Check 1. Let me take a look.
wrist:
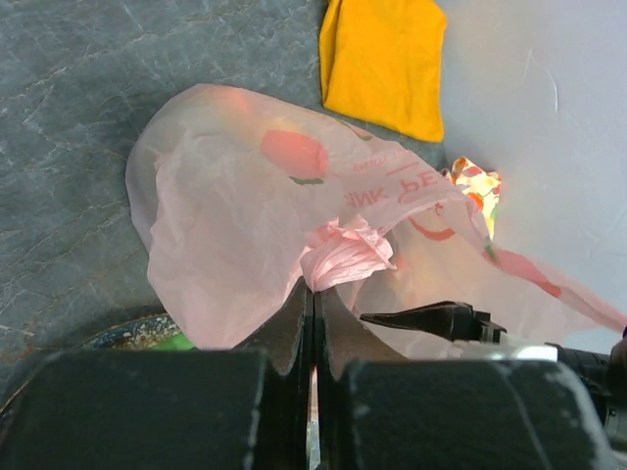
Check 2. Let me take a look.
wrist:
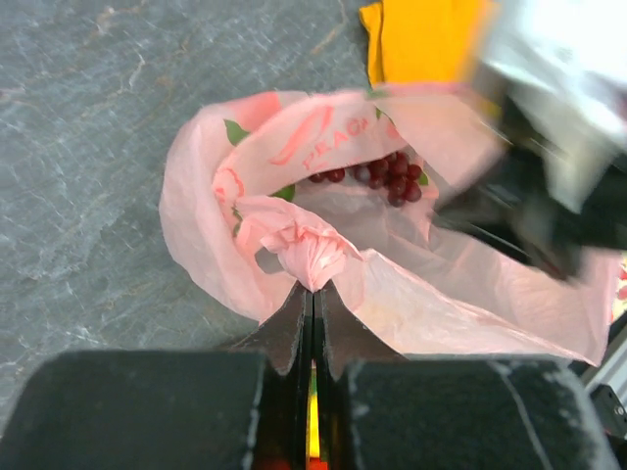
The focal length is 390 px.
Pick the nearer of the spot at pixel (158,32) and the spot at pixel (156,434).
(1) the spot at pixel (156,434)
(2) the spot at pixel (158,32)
(1) the spot at pixel (156,434)
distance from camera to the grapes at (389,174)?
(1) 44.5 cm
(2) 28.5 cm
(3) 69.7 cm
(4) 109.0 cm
(1) 44.5 cm
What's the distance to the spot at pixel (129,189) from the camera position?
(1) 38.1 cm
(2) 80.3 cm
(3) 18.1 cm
(1) 38.1 cm
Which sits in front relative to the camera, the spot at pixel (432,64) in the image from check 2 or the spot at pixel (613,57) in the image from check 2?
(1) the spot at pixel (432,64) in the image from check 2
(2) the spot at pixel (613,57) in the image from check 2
(2) the spot at pixel (613,57) in the image from check 2
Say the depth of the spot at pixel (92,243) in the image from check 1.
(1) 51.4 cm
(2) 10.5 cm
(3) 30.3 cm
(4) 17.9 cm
(3) 30.3 cm
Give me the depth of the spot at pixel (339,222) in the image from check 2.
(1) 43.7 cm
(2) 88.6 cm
(1) 43.7 cm
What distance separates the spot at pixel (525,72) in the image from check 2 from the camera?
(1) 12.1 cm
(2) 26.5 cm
(1) 12.1 cm
